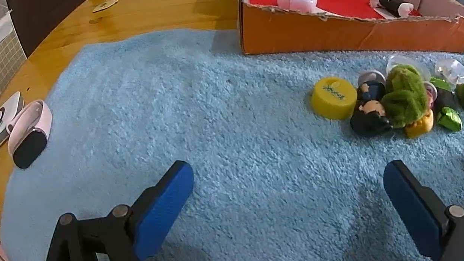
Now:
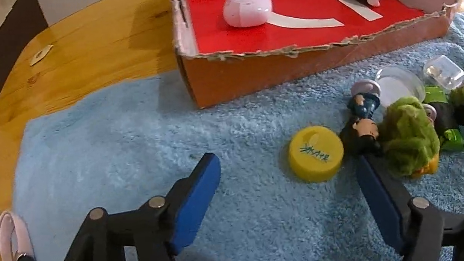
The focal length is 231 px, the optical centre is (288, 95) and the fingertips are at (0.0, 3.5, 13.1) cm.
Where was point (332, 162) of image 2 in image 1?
[346, 101]
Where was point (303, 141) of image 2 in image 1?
[326, 83]
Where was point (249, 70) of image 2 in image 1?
[289, 27]
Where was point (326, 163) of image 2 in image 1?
[341, 100]
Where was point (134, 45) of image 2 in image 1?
[197, 10]
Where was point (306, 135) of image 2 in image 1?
[329, 81]
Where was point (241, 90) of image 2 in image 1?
[279, 47]
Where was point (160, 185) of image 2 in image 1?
[197, 94]
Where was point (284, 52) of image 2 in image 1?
[317, 15]
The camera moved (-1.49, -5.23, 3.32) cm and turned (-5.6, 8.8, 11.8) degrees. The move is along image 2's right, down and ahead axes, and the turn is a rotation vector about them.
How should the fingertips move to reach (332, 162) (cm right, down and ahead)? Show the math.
Match in image 1: (346, 101)
Lens distortion: small
With the camera's turn undone = (346, 101) rotated by (5.6, -8.8, -11.8) degrees = (307, 70)
Parallax in y = 70 - 162 = -92 px
Pixels from centre = 70 - 95 = -25 px
Depth = (focal length × move down - pixels from centre × move ahead) / parallax = (231 × (-5.23) - (-25) × 3.32) / (-92) = (-1208.13 - (-83)) / (-92) = -1125.13 / (-92) = 12.2 cm
Right of the camera ≈ 2.5 cm
Down from the camera ≈ 3.7 cm
Offset = (right, down, depth) - fingertips = (2.5, 3.7, 12.2) - (0.0, 3.5, 13.1) = (2.5, 0.2, -0.9) cm
If I closed now, would that point be between the fingertips? maybe
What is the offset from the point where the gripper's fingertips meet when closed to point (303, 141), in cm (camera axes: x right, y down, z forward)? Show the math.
Match in image 1: (326, 83)
Lens distortion: small
With the camera's turn undone = (326, 83) rotated by (5.6, -8.8, -11.8) degrees = (285, 57)
Parallax in y = 57 - 141 = -84 px
Pixels from centre = 57 - 95 = -38 px
Depth = (focal length × move down - pixels from centre × move ahead) / parallax = (231 × (-5.23) - (-38) × 3.32) / (-84) = (-1208.13 - (-126.16)) / (-84) = -1081.97 / (-84) = 12.9 cm
Right of the camera = (x - centre x) × depth / focal length = (303 - 288) × 12.9 / 231 = 0.8 cm
Down from the camera = (y - centre y) × depth / focal length = (141 - 95) × 12.9 / 231 = 2.6 cm
Offset = (right, down, depth) - fingertips = (0.8, 2.6, 12.9) - (0.0, 3.5, 13.1) = (0.8, -0.9, -0.2) cm
If I closed now, would that point be between the fingertips? yes
